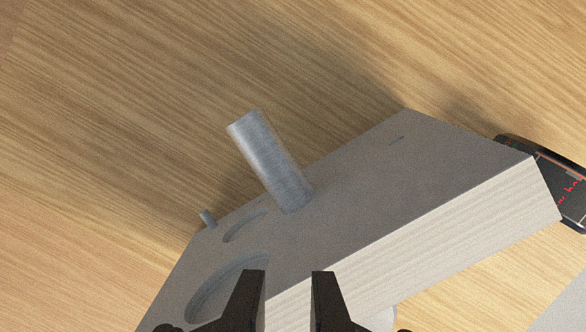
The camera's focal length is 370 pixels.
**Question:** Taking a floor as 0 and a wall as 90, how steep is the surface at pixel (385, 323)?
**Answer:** 0 deg

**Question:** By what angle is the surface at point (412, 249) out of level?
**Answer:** 0 deg

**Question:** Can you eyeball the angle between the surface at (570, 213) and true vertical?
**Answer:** 87 deg

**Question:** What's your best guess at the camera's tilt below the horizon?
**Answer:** 75 deg

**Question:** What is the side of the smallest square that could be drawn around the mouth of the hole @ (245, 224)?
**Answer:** 4 centimeters

